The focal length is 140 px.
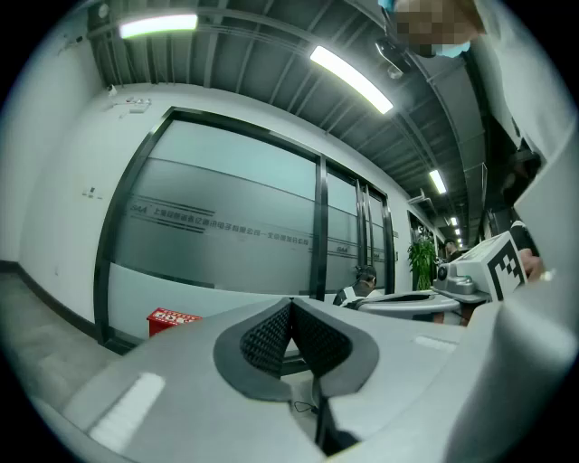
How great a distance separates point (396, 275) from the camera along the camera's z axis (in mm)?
2031

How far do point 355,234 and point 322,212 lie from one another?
62.7 centimetres

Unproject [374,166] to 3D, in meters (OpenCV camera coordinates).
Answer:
(1.796, -1.314, 2.402)

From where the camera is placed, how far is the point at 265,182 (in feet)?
4.445

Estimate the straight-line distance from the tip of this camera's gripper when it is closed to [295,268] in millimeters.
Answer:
1240

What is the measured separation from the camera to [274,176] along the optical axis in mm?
1411

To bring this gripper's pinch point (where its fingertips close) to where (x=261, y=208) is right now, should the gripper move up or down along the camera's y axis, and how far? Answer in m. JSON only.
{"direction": "up", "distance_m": 0.261}

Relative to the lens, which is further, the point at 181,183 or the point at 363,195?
the point at 363,195

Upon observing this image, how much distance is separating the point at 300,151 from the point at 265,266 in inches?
57.24

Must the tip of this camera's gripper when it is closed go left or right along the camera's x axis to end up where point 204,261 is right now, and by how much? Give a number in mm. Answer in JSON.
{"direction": "left", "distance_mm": 687}

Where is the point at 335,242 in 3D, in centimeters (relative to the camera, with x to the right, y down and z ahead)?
(54.8, 15.0, 154.1)

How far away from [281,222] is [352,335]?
1298 millimetres

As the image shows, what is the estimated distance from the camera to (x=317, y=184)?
5.254 feet

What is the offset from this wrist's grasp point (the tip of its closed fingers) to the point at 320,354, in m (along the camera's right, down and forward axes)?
(0.012, 0.023, -0.045)

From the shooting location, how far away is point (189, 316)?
2.496 feet

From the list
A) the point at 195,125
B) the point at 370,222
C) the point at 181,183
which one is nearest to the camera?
the point at 181,183

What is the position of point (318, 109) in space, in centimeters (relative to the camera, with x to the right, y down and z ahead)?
(46.9, -184.9, 166.4)

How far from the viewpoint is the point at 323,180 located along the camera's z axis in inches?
62.93

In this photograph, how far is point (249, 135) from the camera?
1.389 m

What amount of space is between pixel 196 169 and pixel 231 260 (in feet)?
3.027

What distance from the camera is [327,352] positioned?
0.060m

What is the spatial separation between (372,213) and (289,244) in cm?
157.8

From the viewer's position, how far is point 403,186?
284.8cm

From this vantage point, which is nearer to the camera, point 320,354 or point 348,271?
point 320,354

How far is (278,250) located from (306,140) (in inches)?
59.95

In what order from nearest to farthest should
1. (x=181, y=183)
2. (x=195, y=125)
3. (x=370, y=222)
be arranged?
(x=181, y=183) < (x=195, y=125) < (x=370, y=222)

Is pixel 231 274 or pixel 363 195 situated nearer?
pixel 231 274
